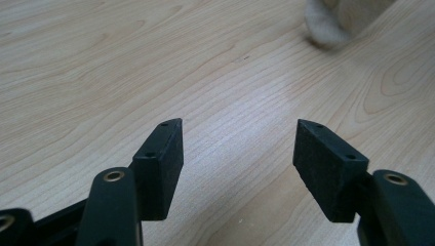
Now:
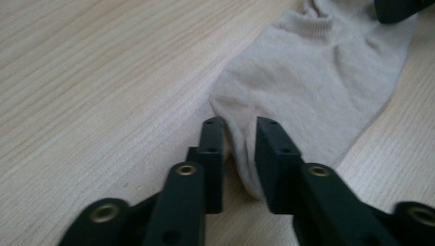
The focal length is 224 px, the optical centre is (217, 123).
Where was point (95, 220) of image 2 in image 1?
on the gripper
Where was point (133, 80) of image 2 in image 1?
[236, 130]
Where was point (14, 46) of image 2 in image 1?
[140, 94]
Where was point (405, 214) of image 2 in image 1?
on the gripper
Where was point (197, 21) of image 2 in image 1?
[283, 85]
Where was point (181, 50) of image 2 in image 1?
[272, 109]
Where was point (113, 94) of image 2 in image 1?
[221, 141]
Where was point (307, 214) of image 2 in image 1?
on the gripper
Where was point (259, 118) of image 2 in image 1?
on the gripper
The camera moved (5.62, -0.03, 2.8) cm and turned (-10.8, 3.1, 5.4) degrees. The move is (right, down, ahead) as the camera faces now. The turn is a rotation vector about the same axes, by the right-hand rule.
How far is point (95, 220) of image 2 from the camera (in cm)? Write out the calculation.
In image 1: it moves with the camera, so can't triangulate
Depth ≈ 5.6 cm
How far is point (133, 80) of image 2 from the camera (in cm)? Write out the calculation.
In image 1: (236, 130)
Lens distortion: small
With the camera's turn undone = (236, 130) rotated by (10.8, -3.1, -5.4) degrees = (223, 86)
Disparity in x = 223 - 133 = 90 px
Pixels from centre = 223 - 217 = 6 px
Depth = (focal length × move right - pixels from centre × move ahead) / disparity = (224 × 5.62 - 6 × 2.8) / 90 = (1258.88 - 16.8) / 90 = 1242.08 / 90 = 13.8 cm
